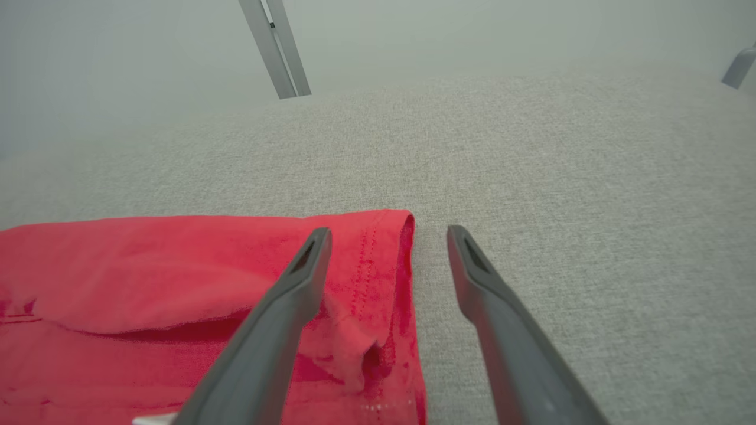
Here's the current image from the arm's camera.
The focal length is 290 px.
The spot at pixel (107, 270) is 17 millimetres above the table.
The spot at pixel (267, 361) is 70 millimetres above the table.
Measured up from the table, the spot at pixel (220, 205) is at 0 millimetres.
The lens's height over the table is 132 millimetres.
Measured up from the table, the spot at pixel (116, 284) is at 16 millimetres.
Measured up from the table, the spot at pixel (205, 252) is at 16 millimetres.
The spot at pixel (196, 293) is 15 millimetres above the table.
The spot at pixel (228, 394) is 74 millimetres above the table.
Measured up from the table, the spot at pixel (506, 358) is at 60 millimetres.
